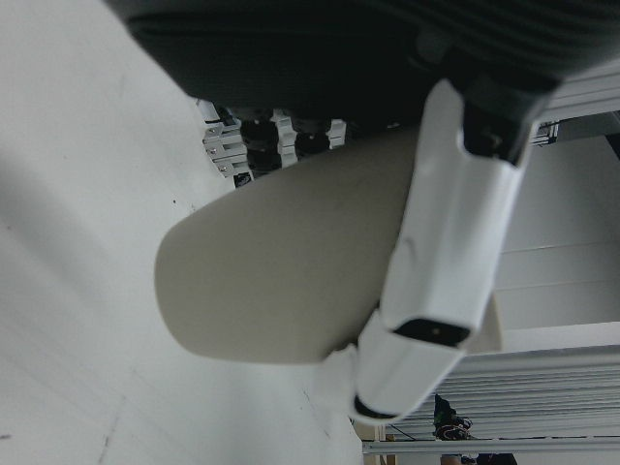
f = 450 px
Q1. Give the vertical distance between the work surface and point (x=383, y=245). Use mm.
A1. Roughly 262 mm.

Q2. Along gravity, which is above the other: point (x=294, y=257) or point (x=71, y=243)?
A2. Point (x=294, y=257).

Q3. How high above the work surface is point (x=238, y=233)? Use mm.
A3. Roughly 222 mm.

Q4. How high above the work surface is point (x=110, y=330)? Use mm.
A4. Roughly 0 mm.

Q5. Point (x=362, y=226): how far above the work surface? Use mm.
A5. Roughly 257 mm.

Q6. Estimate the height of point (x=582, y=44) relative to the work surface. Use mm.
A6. Roughly 295 mm.

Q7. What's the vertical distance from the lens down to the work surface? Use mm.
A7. Roughly 271 mm.

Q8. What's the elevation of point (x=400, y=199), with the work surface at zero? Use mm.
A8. Roughly 267 mm.

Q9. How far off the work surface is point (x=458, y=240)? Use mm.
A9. Roughly 277 mm.

